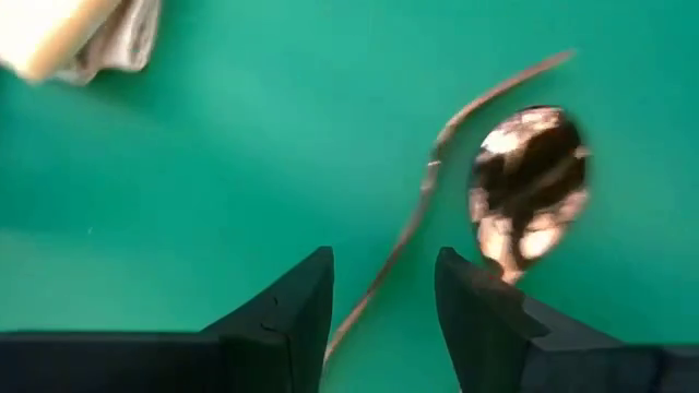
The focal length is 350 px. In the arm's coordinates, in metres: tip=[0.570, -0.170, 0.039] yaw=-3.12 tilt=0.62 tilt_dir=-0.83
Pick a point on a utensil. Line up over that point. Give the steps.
Utensil: pixel (410, 223)
Going straight down, the gripper lands at: (413, 252)
Gap right in the image ≈ -0.001 m
Gap up in the image ≈ 0.011 m
Image right, in the arm's axes = (cos(yaw), sin(yaw)) = (cos(-3.12), sin(-3.12)) = (-1.000, -0.022)
Image up, in the arm's axes = (-sin(yaw), cos(yaw)) = (0.022, -1.000)
Move = gap right × image right + gap up × image up = -0.001 × (-1.000, -0.022) + 0.011 × (0.022, -1.000) = (0.001, -0.011) m
Target = tip + move = (0.570, -0.170) + (0.001, -0.011) = (0.571, -0.181) m
Distance to move = √(0.001² + (-0.011)²) = 0.011 m
Lined up already (within 0.02 m)? 0.011 < 0.02, so yes
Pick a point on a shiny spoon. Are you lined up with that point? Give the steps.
Shiny spoon: pixel (530, 186)
Going straight down, the gripper lands at: (413, 252)
Gap right in the image ≈ 0.043 m
Gap up in the image ≈ 0.023 m
Image right, in the arm's axes = (cos(yaw), sin(yaw)) = (cos(-3.12), sin(-3.12)) = (-1.000, -0.022)
Image up, in the arm's axes = (-sin(yaw), cos(yaw)) = (0.022, -1.000)
Move = gap right × image right + gap up × image up = 0.043 × (-1.000, -0.022) + 0.023 × (0.022, -1.000) = (-0.042, -0.024) m
Target = tip + move = (0.570, -0.170) + (-0.042, -0.024) = (0.528, -0.194) m
Distance to move = √((-0.042)² + (-0.024)²) = 0.048 m
Lined up (within 0.02 m)? 0.048 ≥ 0.02, so no
